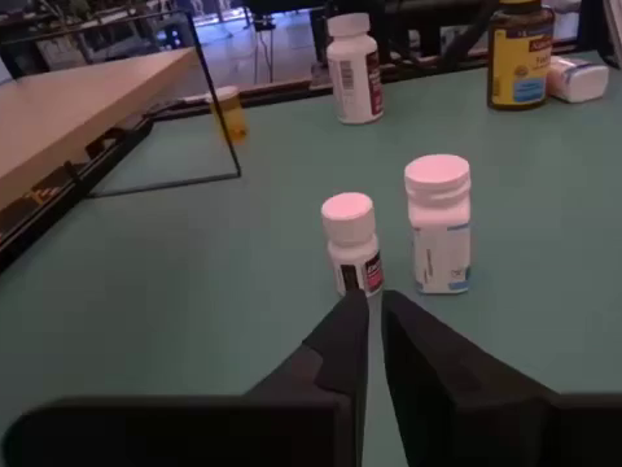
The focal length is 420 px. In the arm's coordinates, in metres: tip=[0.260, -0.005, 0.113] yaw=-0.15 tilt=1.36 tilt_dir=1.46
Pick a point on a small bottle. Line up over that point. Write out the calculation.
Small bottle: at (438, 174)
Spot straight below the gripper: below the image
Offset right in the image ≈ 0.043 m
Offset up in the image ≈ 0.142 m
Image right, in the arm's axes = (cos(yaw), sin(yaw)) = (cos(-0.15), sin(-0.15)) = (0.989, -0.149)
Image up, in the arm's axes = (-sin(yaw), cos(yaw)) = (0.149, 0.989)
Move = offset right × image right + offset up × image up = 0.043 × (0.989, -0.149) + 0.142 × (0.149, 0.989) = (0.064, 0.134) m
Goal = tip + move = (0.260, -0.005) + (0.064, 0.134) = (0.324, 0.129) m
Length of the move = √(0.064² + 0.134²) = 0.148 m
Already lined up (within 0.02 m)? 0.148 ≥ 0.02, so no
